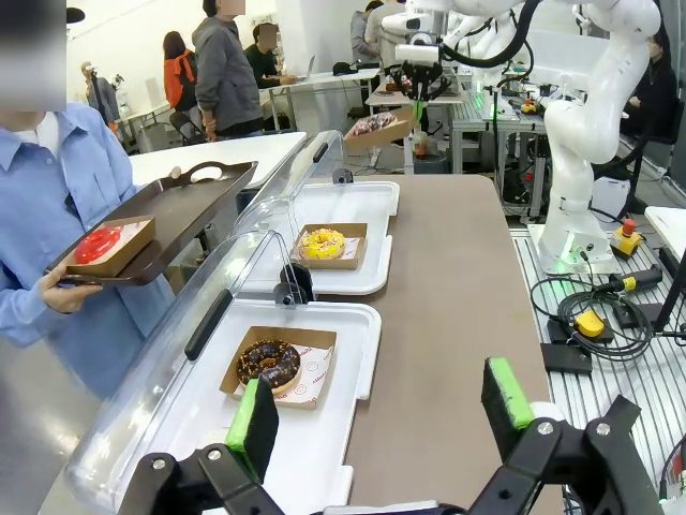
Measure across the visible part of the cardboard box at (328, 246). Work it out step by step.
True span ~ 14.4 cm
Edge pixels: (294, 246), (364, 246)
Span in the image = 364 - 294 = 70 px
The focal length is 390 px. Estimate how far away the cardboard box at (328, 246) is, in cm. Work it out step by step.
Depth = focal length * true span / span in the image = 390 * 14.4 / 70 = 80.2 cm
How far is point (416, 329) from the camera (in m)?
0.60
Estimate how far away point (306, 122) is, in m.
3.60
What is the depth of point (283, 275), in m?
0.63
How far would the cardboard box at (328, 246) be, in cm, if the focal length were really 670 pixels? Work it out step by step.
Depth = focal length * true span / span in the image = 670 * 14.4 / 70 = 137.8 cm
